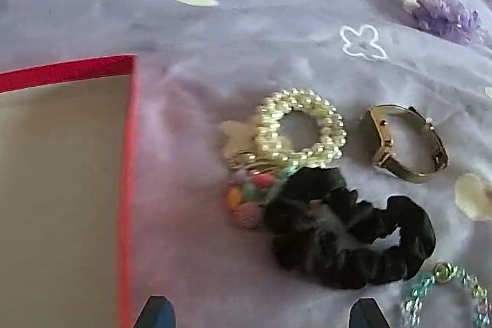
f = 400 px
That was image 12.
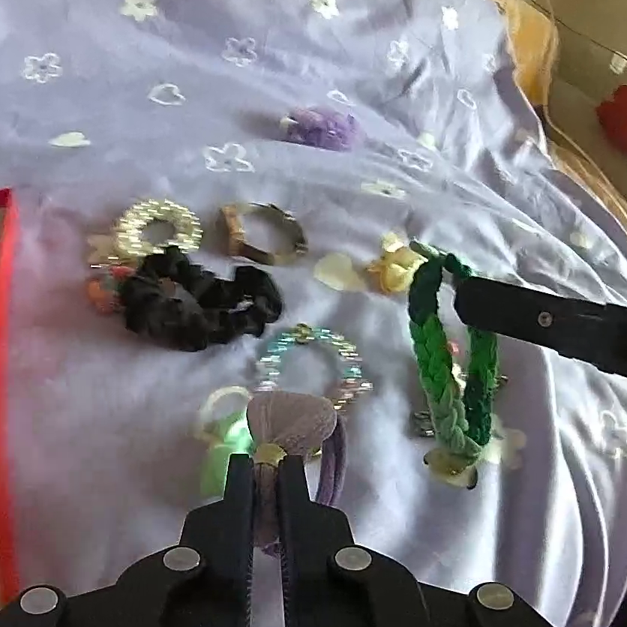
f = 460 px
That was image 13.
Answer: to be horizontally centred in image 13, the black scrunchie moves right.
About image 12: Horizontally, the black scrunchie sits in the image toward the right.
